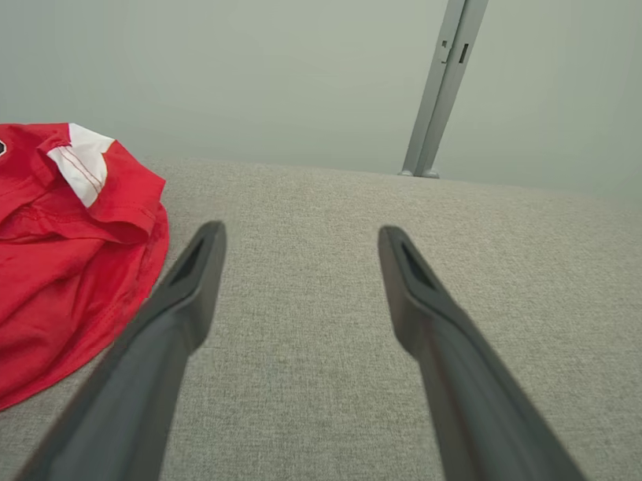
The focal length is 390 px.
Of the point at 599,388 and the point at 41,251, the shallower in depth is the point at 41,251.
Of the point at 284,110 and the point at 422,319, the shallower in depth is the point at 422,319.
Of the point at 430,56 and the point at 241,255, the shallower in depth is the point at 241,255.
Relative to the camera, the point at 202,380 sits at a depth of 21.2 centimeters.
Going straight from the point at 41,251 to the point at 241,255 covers 13.3 centimeters.
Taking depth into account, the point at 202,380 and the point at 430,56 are 63.6 centimeters apart.
